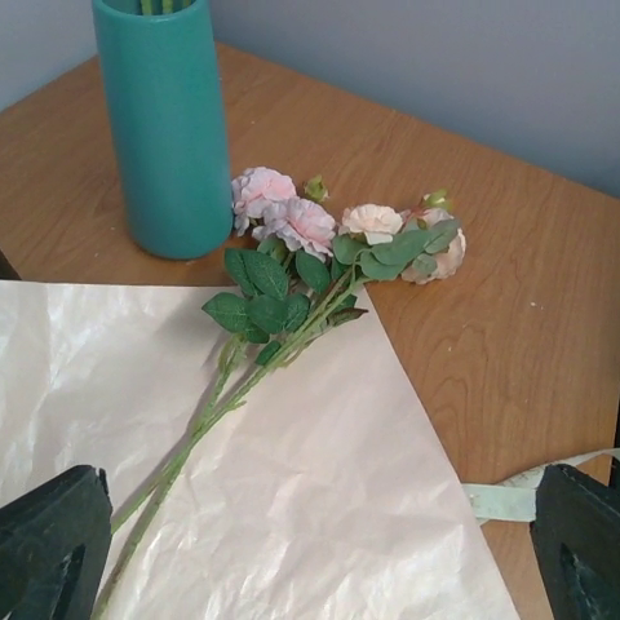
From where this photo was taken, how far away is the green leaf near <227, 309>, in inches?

14.5 inches

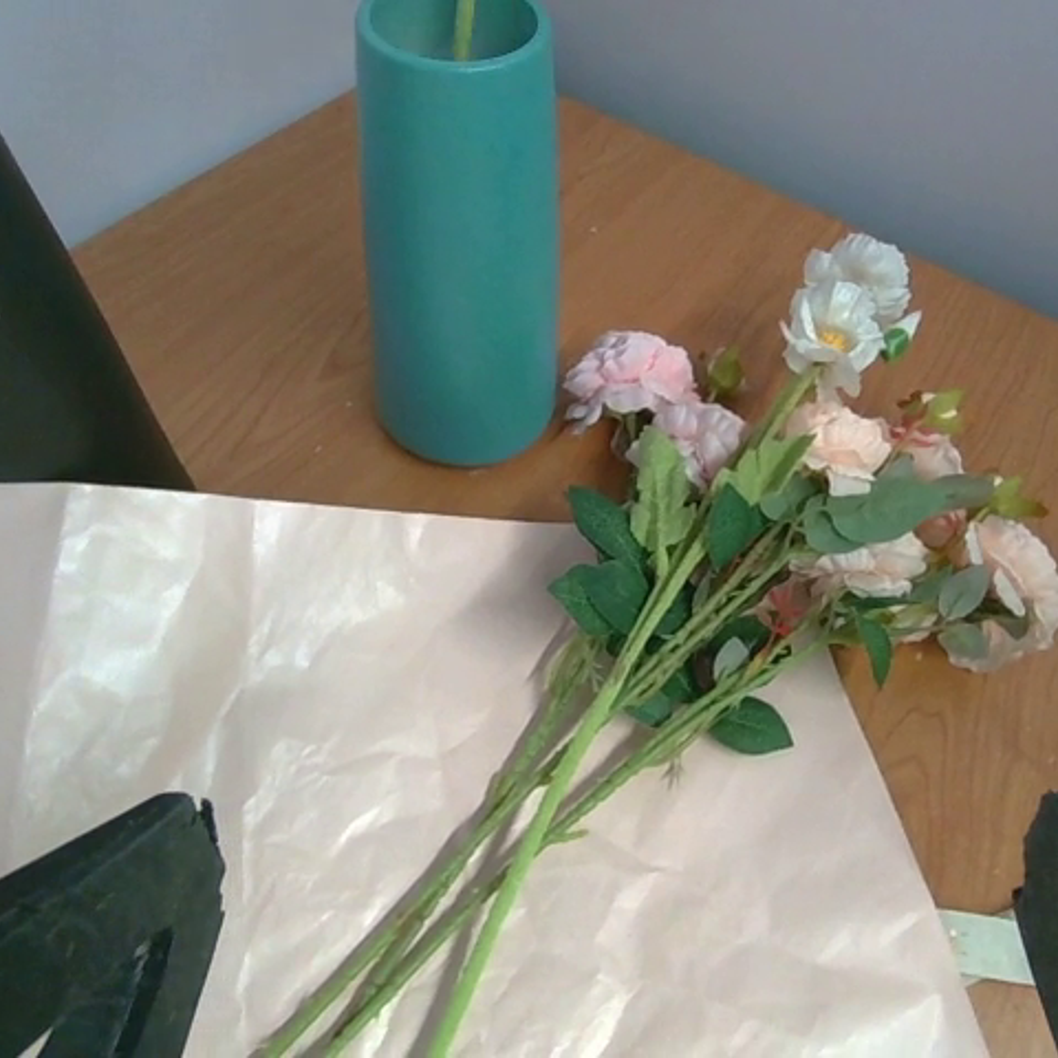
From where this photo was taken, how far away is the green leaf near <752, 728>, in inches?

15.5 inches

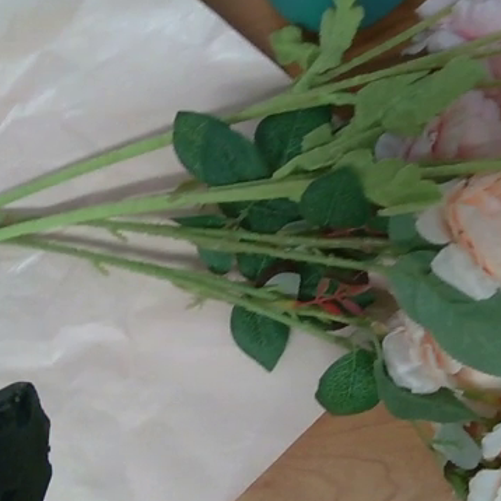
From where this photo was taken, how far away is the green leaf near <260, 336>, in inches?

11.5 inches

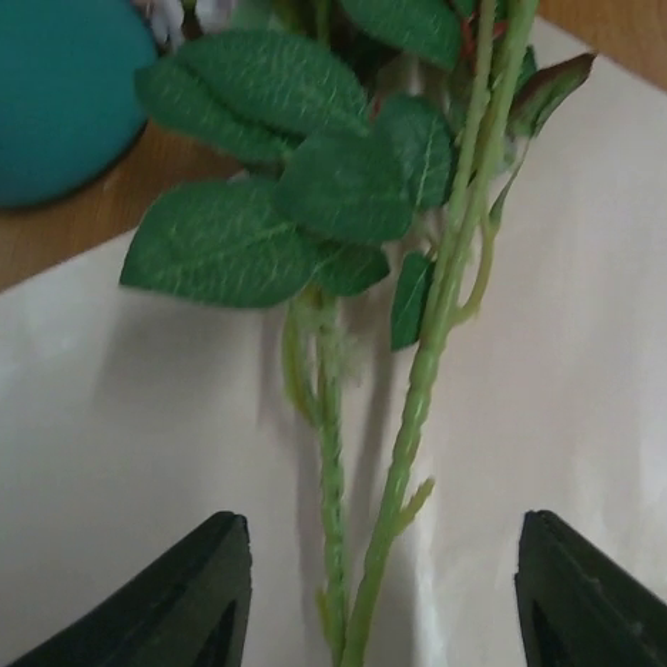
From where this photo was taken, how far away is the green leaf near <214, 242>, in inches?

4.3 inches

